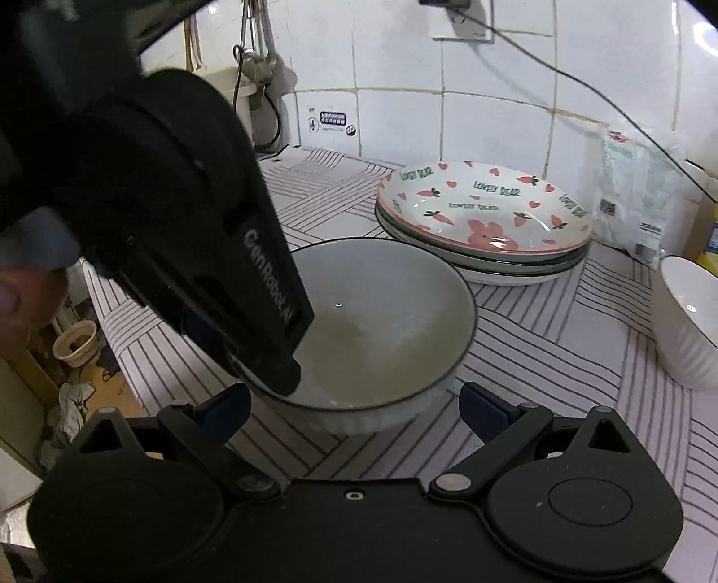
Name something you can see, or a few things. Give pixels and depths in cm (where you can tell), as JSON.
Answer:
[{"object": "tiled wall", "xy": [404, 117], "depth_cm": 42.5}, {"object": "plastic bag", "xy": [637, 193]}, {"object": "white ribbed bowl", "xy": [691, 314]}]

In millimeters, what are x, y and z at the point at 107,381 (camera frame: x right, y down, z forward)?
(-1123, 323, 1201)

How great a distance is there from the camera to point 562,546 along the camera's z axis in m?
0.034

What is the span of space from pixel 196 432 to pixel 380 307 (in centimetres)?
12.4

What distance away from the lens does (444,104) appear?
0.374 metres

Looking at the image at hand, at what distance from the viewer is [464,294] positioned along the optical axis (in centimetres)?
14.9

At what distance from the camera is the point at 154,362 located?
21.3cm

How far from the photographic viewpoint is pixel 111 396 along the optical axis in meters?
1.141

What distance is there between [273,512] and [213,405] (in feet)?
0.205

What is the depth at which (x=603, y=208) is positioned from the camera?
0.265 metres

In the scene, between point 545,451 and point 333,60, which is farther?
point 333,60

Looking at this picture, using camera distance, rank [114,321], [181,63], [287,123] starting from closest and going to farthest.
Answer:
1. [114,321]
2. [287,123]
3. [181,63]

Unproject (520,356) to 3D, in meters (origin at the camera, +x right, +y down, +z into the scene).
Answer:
(0.107, 0.029, 0.192)

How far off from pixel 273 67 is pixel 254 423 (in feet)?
2.003

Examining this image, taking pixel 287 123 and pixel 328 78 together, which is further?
pixel 287 123

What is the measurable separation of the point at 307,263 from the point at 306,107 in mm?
496

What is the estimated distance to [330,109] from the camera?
1.641 ft

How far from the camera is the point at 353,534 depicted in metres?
0.045
